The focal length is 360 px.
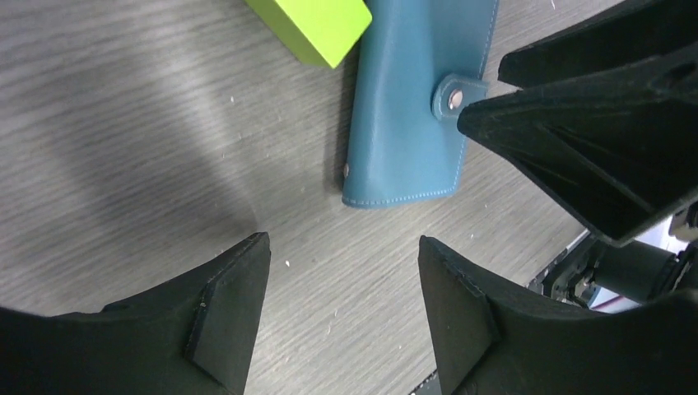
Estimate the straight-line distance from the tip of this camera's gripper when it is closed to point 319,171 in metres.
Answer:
0.035

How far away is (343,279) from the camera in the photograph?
0.195 m

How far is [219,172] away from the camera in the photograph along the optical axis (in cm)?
13.7

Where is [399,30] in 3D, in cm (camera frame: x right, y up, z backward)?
(2.1, 6.8, -14.3)

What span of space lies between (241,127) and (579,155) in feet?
0.412

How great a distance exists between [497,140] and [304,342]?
142 mm

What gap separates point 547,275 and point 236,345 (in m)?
0.351

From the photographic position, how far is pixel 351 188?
0.160 m

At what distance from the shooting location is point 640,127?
11.2 cm

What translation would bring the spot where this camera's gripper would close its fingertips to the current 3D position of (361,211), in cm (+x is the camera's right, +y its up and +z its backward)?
(1.0, 1.2, -3.8)

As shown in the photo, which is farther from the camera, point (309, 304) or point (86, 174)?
point (309, 304)

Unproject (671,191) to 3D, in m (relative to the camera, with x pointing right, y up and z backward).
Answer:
(0.103, 0.002, -0.112)

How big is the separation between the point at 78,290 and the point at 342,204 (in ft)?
0.360

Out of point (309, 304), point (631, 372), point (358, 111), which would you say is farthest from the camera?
point (309, 304)

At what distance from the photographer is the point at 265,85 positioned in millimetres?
137

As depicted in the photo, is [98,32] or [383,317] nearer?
[98,32]

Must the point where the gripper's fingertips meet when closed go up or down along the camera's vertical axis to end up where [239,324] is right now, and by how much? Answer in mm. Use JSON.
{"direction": "down", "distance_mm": 20}

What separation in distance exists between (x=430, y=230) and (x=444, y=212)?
0.015 meters

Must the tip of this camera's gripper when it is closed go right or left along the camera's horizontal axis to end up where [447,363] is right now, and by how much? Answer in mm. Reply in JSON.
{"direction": "right", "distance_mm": 33}

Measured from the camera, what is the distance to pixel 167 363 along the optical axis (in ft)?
0.215

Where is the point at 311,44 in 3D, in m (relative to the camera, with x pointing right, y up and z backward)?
(-0.012, 0.051, -0.116)

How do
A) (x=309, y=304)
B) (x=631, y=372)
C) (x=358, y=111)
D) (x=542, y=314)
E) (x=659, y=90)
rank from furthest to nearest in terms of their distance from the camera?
(x=309, y=304), (x=358, y=111), (x=659, y=90), (x=542, y=314), (x=631, y=372)

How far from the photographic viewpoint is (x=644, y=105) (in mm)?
106

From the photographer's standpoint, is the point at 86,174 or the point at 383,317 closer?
the point at 86,174

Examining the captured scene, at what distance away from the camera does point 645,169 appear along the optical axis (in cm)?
12.0

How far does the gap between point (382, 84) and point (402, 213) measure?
3.24 inches

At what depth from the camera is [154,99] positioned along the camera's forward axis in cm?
11.7
